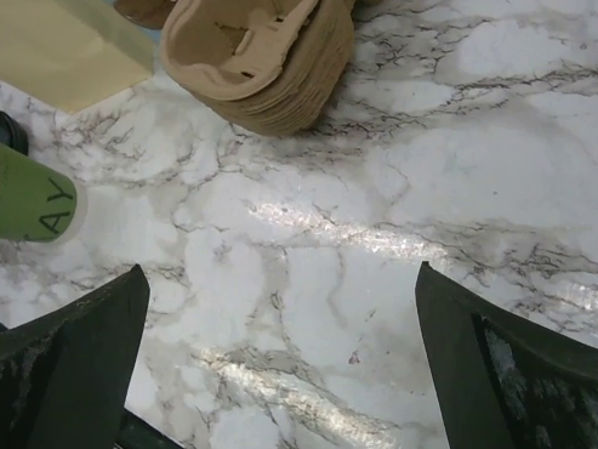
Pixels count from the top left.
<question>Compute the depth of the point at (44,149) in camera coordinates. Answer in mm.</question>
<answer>roughly 489 mm</answer>
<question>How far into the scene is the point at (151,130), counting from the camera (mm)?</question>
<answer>roughly 432 mm</answer>
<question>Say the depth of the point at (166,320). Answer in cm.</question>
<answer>roughly 37.6 cm</answer>
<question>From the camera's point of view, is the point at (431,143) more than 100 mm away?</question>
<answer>yes</answer>
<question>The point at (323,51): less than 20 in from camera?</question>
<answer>yes</answer>
